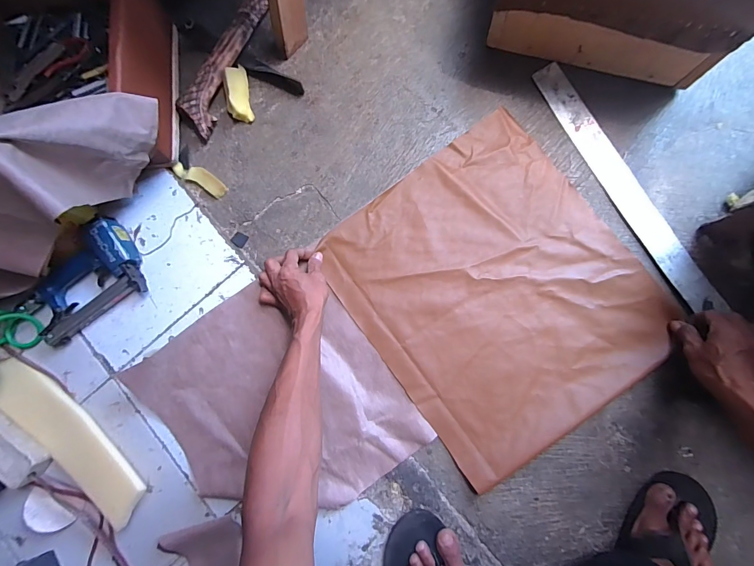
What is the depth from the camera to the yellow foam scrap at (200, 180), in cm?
62.6
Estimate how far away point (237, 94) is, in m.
0.608
